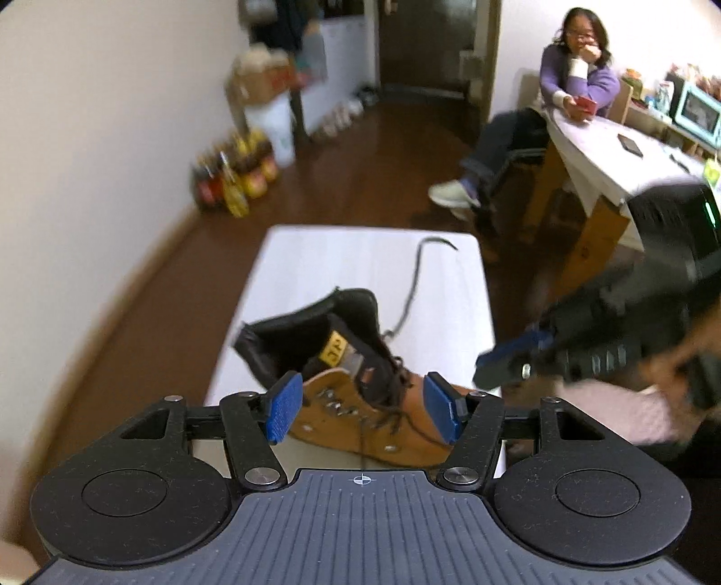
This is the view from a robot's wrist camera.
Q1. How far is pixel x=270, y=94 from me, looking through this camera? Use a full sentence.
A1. Pixel x=270, y=94 appears at a camera distance of 1.69 m.

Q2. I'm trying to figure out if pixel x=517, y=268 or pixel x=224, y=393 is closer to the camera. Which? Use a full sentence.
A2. Looking at pixel x=517, y=268 and pixel x=224, y=393, what sits nearer the lens is pixel x=224, y=393.

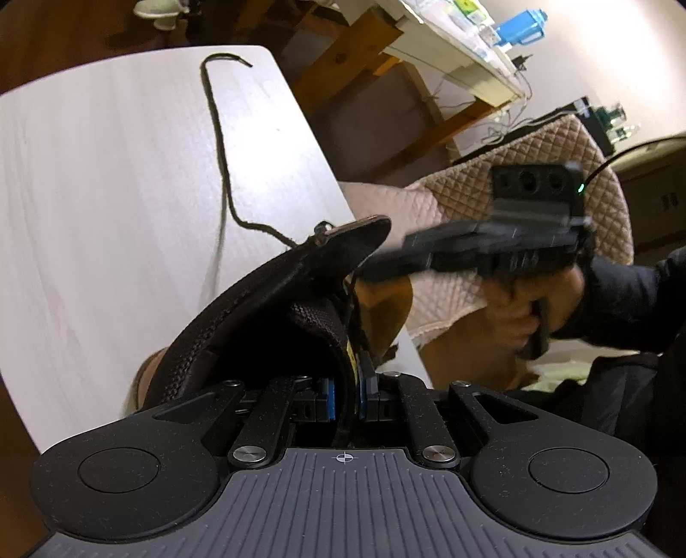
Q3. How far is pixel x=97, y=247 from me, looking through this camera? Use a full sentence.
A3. Pixel x=97, y=247 appears at a camera distance of 0.20 m.

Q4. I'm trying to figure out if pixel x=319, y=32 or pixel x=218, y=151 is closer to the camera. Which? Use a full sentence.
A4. Looking at pixel x=319, y=32 and pixel x=218, y=151, what sits nearer the lens is pixel x=218, y=151.

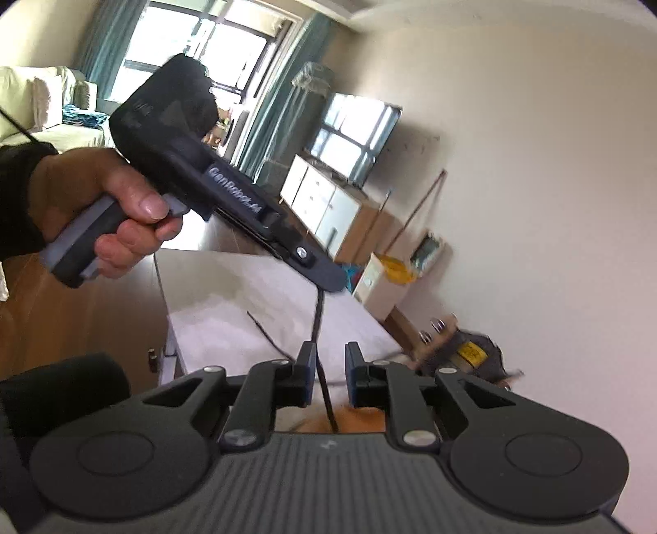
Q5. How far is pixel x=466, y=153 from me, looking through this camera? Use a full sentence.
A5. Pixel x=466, y=153 appears at a camera distance of 1.72 m.

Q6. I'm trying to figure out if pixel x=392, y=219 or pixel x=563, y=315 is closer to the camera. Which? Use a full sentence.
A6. Looking at pixel x=392, y=219 and pixel x=563, y=315, what sits nearer the lens is pixel x=563, y=315.

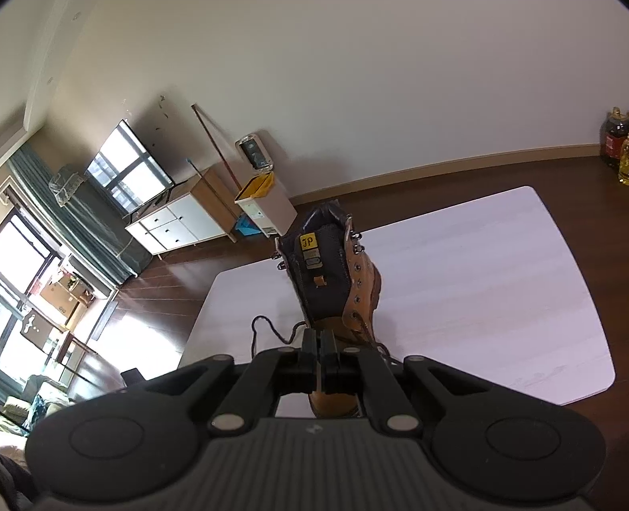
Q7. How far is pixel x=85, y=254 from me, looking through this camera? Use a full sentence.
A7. Pixel x=85, y=254 appears at a camera distance of 2.80 m.

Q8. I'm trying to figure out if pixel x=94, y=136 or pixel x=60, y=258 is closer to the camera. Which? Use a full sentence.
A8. Looking at pixel x=94, y=136 and pixel x=60, y=258, what sits nearer the lens is pixel x=94, y=136.

